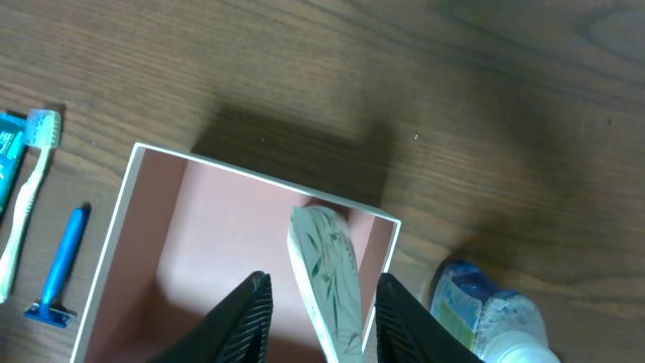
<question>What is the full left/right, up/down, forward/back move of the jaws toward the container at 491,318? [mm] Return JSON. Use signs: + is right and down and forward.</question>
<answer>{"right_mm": 112, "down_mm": 99, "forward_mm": 85}</answer>
